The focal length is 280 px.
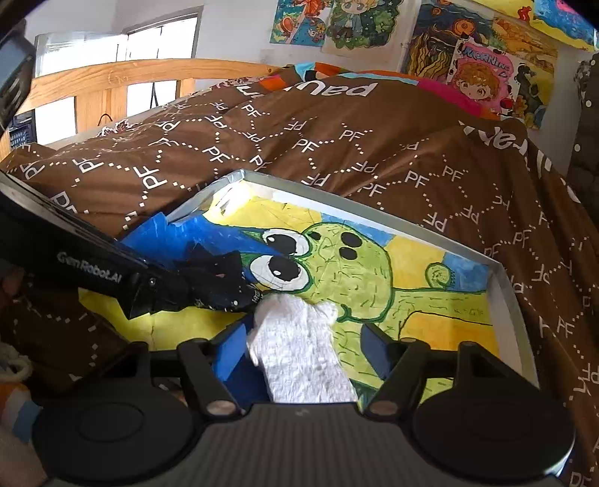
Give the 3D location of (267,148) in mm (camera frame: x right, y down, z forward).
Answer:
(-56, -173, 405)

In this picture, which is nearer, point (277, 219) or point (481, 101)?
point (277, 219)

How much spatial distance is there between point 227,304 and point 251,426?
0.492 ft

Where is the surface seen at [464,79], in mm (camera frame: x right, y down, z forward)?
(520, -582, 641)

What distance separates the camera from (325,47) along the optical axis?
31.52 inches

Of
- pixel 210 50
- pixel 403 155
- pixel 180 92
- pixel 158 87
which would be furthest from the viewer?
pixel 158 87

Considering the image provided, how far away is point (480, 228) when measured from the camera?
0.335 m

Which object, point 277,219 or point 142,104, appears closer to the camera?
point 277,219

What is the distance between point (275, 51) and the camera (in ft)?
2.925

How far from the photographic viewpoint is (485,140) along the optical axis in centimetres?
38.7

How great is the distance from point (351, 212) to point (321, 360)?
0.188 m

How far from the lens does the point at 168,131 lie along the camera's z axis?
32.1 cm

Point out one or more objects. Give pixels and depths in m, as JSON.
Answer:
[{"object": "wooden bed rail", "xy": [112, 78], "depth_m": 0.341}, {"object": "white fluffy sock", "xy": [299, 344], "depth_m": 0.180}]

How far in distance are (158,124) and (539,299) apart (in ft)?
1.809

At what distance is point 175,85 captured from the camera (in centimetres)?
50.5

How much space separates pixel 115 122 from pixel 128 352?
50.9 centimetres

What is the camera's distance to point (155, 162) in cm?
27.0

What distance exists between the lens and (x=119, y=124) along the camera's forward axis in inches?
15.06
